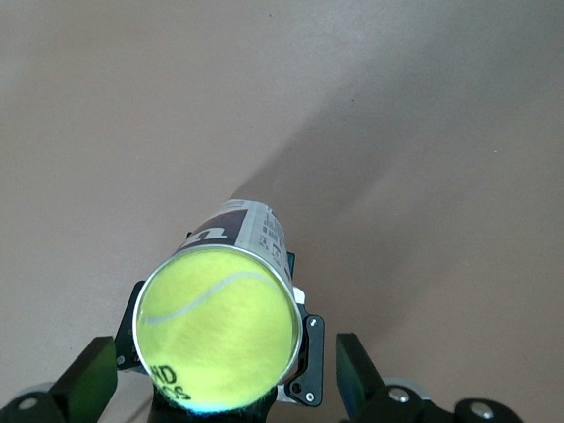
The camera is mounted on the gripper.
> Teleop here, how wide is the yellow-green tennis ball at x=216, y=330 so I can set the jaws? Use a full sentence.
The estimated width of the yellow-green tennis ball at x=216, y=330 is 67 mm.
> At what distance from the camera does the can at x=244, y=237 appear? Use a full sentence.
The camera is separated from the can at x=244, y=237 by 189 mm.
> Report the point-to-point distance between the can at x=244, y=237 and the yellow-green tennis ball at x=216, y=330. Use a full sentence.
Taking depth into account, the can at x=244, y=237 and the yellow-green tennis ball at x=216, y=330 are 49 mm apart.
